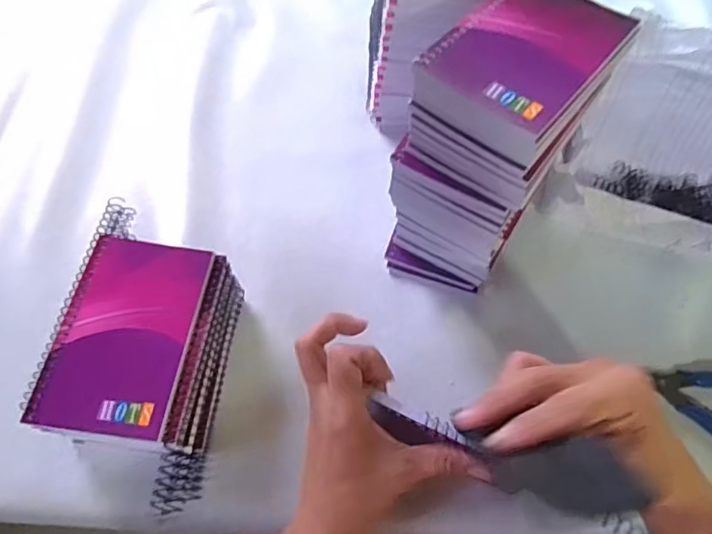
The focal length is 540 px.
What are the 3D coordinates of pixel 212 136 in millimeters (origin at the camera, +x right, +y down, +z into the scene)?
(-142, -128, 533)

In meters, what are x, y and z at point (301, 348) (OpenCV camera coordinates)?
(-0.035, 0.051, 0.341)

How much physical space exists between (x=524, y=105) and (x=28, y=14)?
2.032 ft

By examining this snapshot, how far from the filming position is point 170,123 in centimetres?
53.4

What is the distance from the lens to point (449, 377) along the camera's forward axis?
0.421 m

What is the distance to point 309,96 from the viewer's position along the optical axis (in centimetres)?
56.6

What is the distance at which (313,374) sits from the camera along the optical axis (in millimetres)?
339

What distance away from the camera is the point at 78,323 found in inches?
13.29

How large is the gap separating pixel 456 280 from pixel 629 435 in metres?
0.204

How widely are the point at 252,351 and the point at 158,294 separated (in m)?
0.088

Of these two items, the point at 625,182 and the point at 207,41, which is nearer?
the point at 625,182

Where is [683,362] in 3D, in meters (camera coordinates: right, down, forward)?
(0.260, 0.076, 0.434)

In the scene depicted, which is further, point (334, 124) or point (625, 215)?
point (334, 124)

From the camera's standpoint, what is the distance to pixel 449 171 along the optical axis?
0.338m

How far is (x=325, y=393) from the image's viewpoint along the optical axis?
0.329m

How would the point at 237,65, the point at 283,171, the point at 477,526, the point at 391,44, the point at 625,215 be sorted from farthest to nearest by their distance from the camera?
the point at 237,65
the point at 283,171
the point at 391,44
the point at 625,215
the point at 477,526

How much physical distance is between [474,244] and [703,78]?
0.841ft

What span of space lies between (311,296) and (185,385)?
0.143 m

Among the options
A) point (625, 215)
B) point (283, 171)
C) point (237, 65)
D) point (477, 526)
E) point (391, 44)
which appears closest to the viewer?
point (477, 526)

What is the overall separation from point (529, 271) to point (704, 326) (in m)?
0.141

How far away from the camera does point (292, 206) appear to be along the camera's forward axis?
19.65 inches

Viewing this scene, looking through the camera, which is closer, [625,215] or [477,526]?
[477,526]

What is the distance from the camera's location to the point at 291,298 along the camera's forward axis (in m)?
0.446
